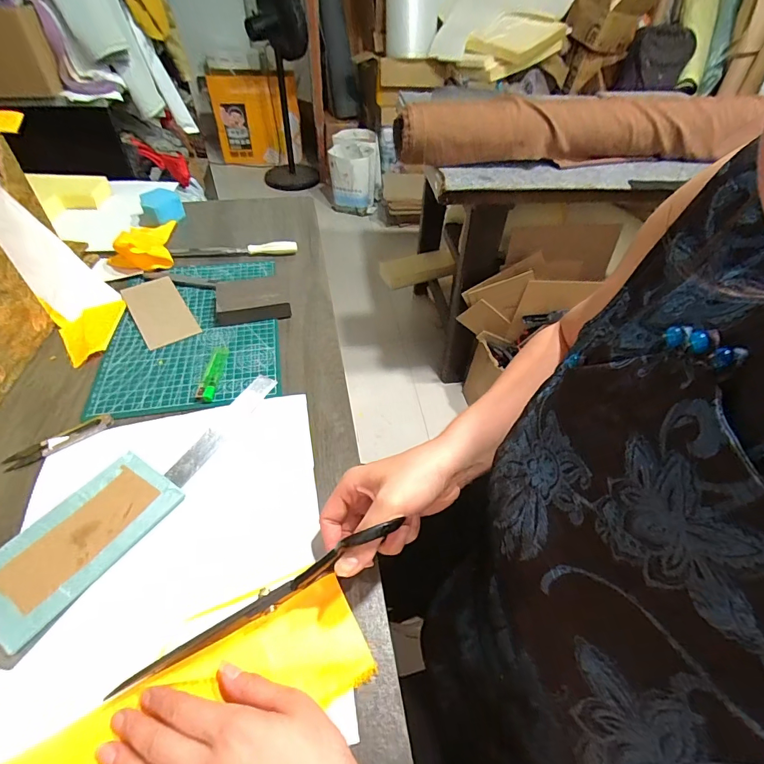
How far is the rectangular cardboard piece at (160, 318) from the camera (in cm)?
57.4
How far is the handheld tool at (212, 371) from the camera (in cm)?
50.4
